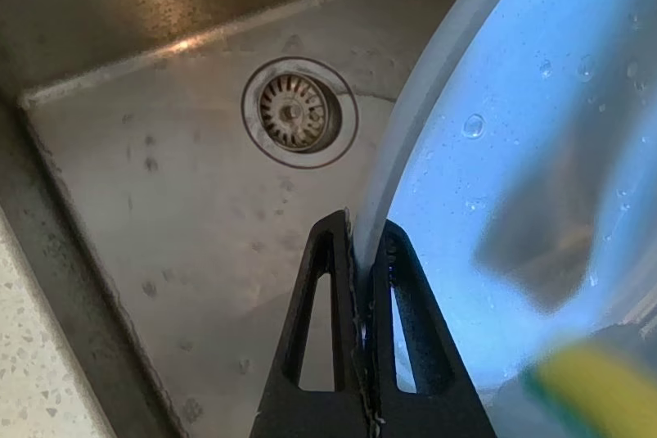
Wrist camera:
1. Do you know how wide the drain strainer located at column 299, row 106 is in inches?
Roughly 4.6 inches
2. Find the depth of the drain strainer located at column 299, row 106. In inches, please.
Roughly 21.3 inches
